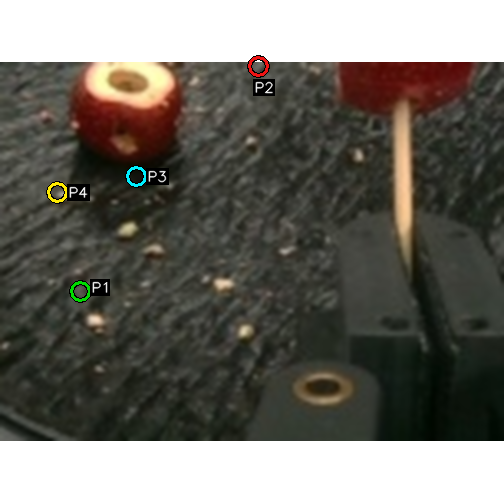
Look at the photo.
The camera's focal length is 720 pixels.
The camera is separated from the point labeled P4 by 19.4 centimetres.
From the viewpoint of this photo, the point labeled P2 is 24.1 centimetres away.
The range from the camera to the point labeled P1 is 17.2 centimetres.
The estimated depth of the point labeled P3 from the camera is 20.4 centimetres.
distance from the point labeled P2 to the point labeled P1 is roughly 10.8 centimetres
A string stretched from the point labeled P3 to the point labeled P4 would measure 2.2 centimetres.
